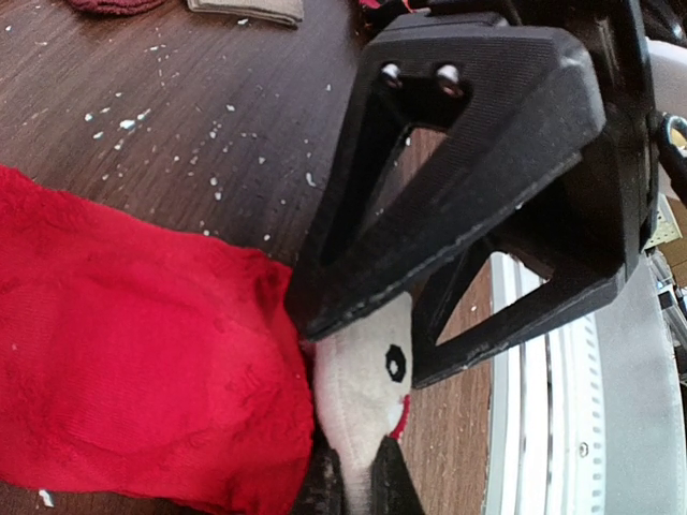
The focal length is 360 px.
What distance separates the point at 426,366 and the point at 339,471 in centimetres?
4.7

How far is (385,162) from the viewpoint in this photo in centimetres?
8.9

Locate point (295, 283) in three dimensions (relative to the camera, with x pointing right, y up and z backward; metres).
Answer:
(-0.014, -0.004, -0.087)

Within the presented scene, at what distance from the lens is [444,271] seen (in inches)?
4.84

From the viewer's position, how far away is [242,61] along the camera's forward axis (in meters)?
0.147

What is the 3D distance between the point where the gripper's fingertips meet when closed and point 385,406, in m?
0.020

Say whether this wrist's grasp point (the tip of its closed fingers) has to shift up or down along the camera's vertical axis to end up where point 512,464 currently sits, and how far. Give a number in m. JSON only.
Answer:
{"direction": "down", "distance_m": 0.041}

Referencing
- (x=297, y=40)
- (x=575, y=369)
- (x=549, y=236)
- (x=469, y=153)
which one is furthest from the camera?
(x=575, y=369)

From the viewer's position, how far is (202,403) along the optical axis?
0.069 metres

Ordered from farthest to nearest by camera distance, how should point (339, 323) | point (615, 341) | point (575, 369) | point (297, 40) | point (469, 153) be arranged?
point (615, 341) > point (575, 369) > point (297, 40) > point (339, 323) > point (469, 153)

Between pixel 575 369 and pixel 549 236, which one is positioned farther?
pixel 575 369

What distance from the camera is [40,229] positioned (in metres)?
0.068

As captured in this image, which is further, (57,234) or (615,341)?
(615,341)

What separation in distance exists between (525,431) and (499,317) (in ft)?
0.316

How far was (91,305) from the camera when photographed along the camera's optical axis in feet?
0.208

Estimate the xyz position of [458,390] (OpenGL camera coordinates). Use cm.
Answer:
(4.5, -5.2, -14.2)

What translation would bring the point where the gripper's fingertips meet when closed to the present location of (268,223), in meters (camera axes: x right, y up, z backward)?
(-0.030, 0.068, -0.030)

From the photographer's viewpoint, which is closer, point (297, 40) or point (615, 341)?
point (297, 40)

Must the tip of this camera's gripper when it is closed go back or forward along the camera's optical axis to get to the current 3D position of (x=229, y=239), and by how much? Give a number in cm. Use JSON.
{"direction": "forward", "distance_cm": 1.9}

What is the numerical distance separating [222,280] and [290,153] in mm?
72

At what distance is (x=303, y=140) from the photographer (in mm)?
148

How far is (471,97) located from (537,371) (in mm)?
169

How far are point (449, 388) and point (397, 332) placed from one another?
5.8 centimetres

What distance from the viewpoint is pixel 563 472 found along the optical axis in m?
0.159

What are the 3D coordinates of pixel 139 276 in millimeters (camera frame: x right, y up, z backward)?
(-47, -2, -70)

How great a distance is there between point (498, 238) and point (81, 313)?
0.125m

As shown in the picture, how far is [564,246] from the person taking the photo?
0.329 ft
